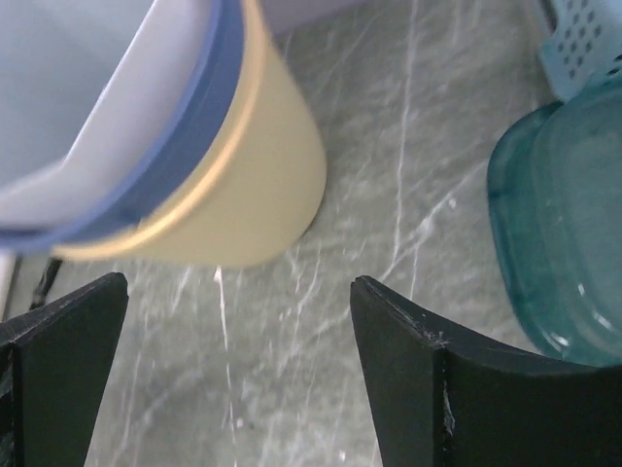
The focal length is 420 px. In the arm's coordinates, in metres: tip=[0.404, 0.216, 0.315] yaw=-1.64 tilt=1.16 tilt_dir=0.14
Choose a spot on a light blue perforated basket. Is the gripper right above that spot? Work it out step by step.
Light blue perforated basket: pixel (600, 48)
Spot straight below the gripper: (384, 315)
Error right in the image ≈ 0.185 m
Error up in the image ≈ 0.191 m
Image right, in the arm's axes = (cos(yaw), sin(yaw)) = (cos(-1.64), sin(-1.64)) = (-0.069, -0.998)
Image up, in the arm's axes = (-sin(yaw), cos(yaw)) = (0.998, -0.069)
Move = error right * image right + error up * image up = 0.185 * (-0.069, -0.998) + 0.191 * (0.998, -0.069) = (0.178, -0.198) m
New position = tip + move = (0.404, 0.216) + (0.178, -0.198) = (0.582, 0.018) m
Length of the move = sqrt(0.178^2 + (-0.198)^2) = 0.266 m
Lined up (within 0.02 m)? 0.266 >= 0.02, so no
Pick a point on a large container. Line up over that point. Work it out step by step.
Large container: pixel (236, 214)
Spot straight below the gripper: (384, 315)
Error right in the image ≈ -0.072 m
Error up in the image ≈ 0.068 m
Image right, in the arm's axes = (cos(yaw), sin(yaw)) = (cos(-1.64), sin(-1.64)) = (-0.069, -0.998)
Image up, in the arm's axes = (-sin(yaw), cos(yaw)) = (0.998, -0.069)
Move = error right * image right + error up * image up = -0.072 * (-0.069, -0.998) + 0.068 * (0.998, -0.069) = (0.073, 0.067) m
New position = tip + move = (0.404, 0.216) + (0.073, 0.067) = (0.477, 0.283) m
Length of the move = sqrt(0.073^2 + 0.067^2) = 0.099 m
Lined up before the move (within 0.02 m)? 0.099 >= 0.02, so no
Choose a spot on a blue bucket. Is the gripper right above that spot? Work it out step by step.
Blue bucket: pixel (173, 156)
Spot straight below the gripper: (384, 315)
Error right in the image ≈ -0.053 m
Error up in the image ≈ 0.072 m
Image right, in the arm's axes = (cos(yaw), sin(yaw)) = (cos(-1.64), sin(-1.64)) = (-0.069, -0.998)
Image up, in the arm's axes = (-sin(yaw), cos(yaw)) = (0.998, -0.069)
Move = error right * image right + error up * image up = -0.053 * (-0.069, -0.998) + 0.072 * (0.998, -0.069) = (0.076, 0.048) m
New position = tip + move = (0.404, 0.216) + (0.076, 0.048) = (0.480, 0.264) m
Length of the move = sqrt(0.076^2 + 0.048^2) = 0.090 m
Lined up (within 0.02 m)? 0.090 >= 0.02, so no
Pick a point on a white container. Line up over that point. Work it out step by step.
White container: pixel (27, 112)
Spot straight below the gripper: (384, 315)
Error right in the image ≈ -0.234 m
Error up in the image ≈ 0.160 m
Image right, in the arm's axes = (cos(yaw), sin(yaw)) = (cos(-1.64), sin(-1.64)) = (-0.069, -0.998)
Image up, in the arm's axes = (-sin(yaw), cos(yaw)) = (0.998, -0.069)
Move = error right * image right + error up * image up = -0.234 * (-0.069, -0.998) + 0.160 * (0.998, -0.069) = (0.176, 0.222) m
New position = tip + move = (0.404, 0.216) + (0.176, 0.222) = (0.580, 0.438) m
Length of the move = sqrt(0.176^2 + 0.222^2) = 0.283 m
Lined up before the move (within 0.02 m)? 0.283 >= 0.02, so no
